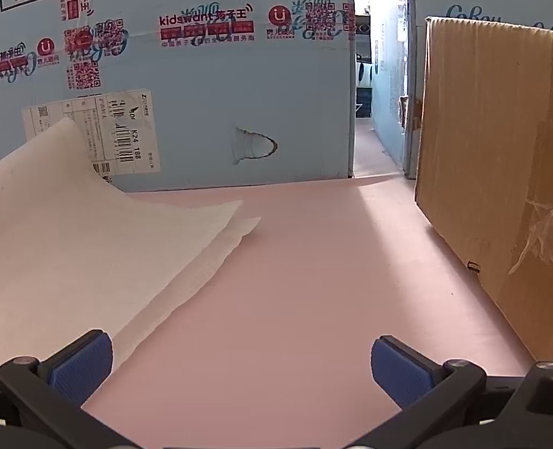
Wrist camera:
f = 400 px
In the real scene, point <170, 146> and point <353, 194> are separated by 0.161 metres, point to point.
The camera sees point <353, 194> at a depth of 0.332 metres.
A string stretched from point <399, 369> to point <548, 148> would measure 0.114 metres.
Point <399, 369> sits 0.109 metres from the camera.
